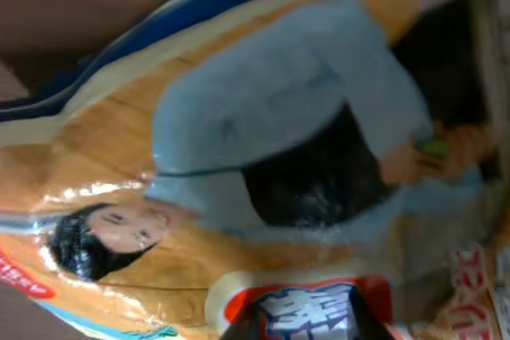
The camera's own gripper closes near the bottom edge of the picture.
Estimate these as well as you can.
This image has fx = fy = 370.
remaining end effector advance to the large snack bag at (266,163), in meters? 0.008
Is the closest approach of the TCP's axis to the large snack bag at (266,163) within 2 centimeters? Nope
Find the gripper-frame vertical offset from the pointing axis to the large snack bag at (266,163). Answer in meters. up: 0.044
